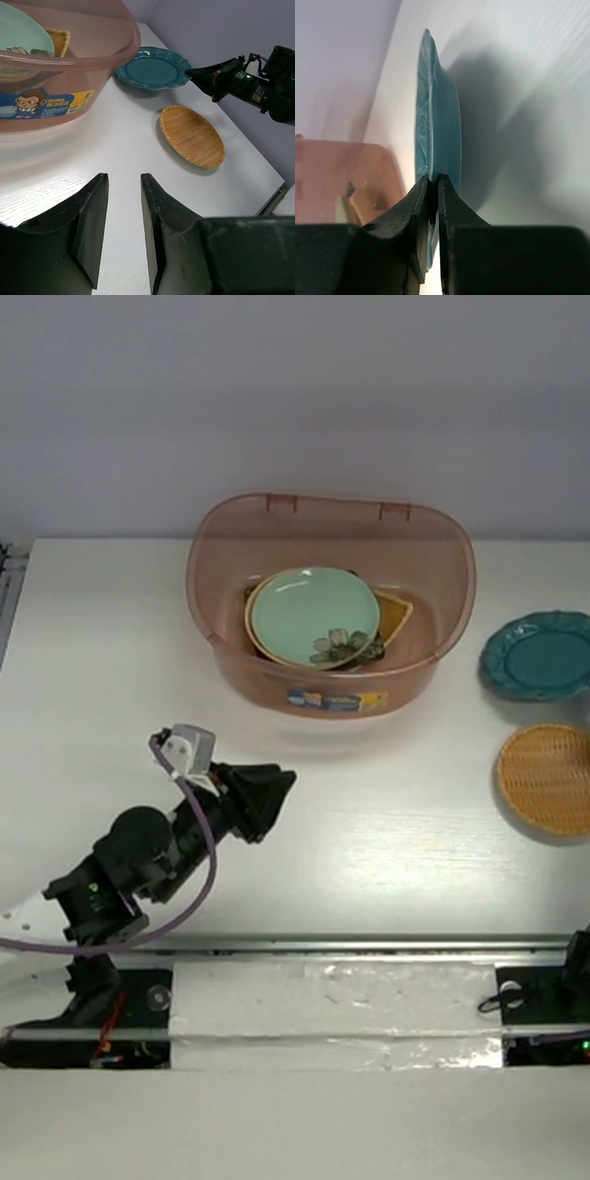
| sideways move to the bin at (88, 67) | 4.7 cm to the left |
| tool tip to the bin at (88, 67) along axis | 17.6 cm |
